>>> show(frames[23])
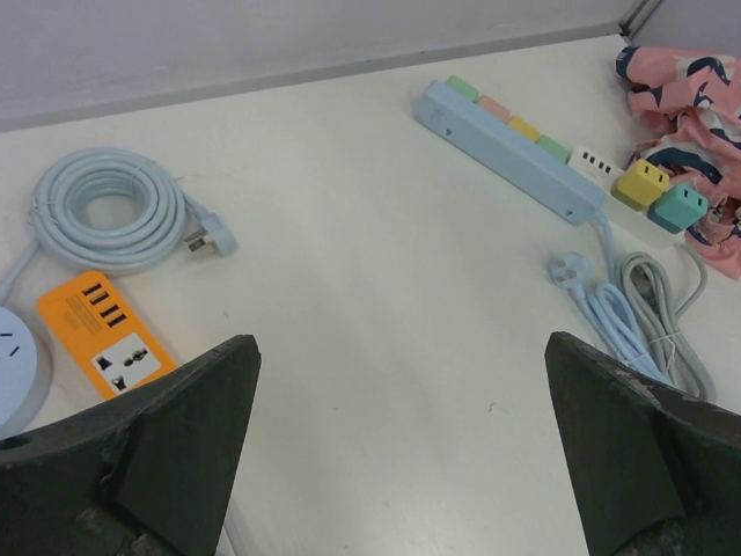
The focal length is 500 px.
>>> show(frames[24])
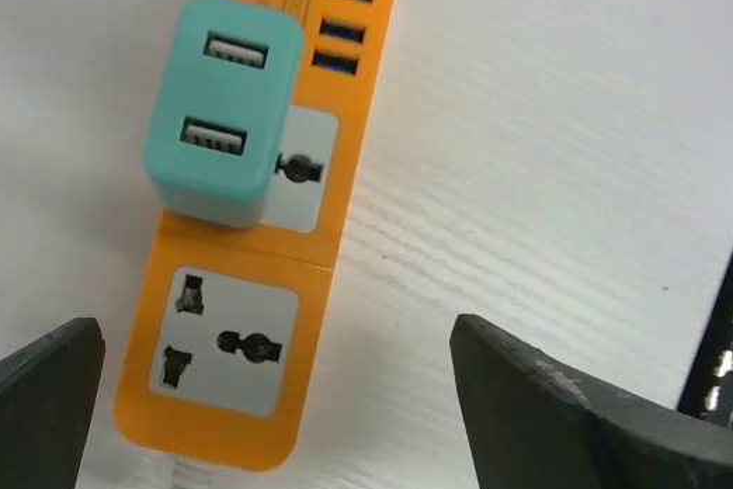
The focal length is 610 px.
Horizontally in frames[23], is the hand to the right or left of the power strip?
Right.
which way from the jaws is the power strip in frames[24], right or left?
Left.
